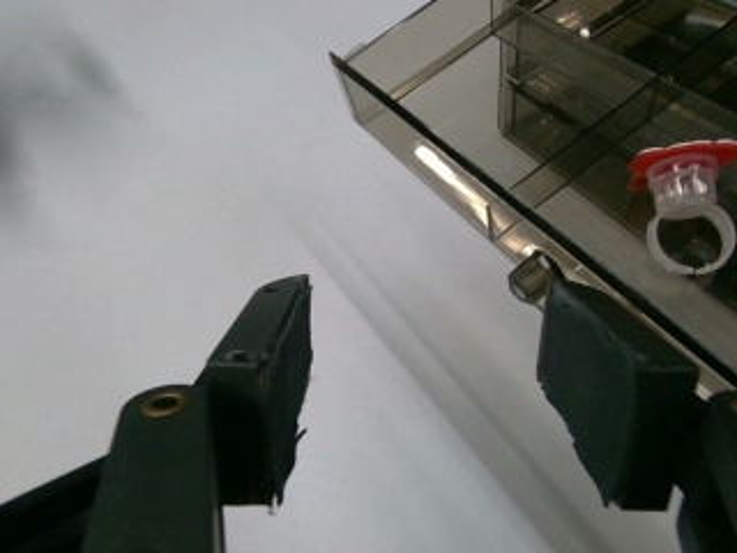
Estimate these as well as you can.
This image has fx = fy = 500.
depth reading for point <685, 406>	2.7 inches
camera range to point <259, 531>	7.2 inches
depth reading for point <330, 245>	9.7 inches
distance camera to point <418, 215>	9.6 inches
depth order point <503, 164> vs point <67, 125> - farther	point <67, 125>
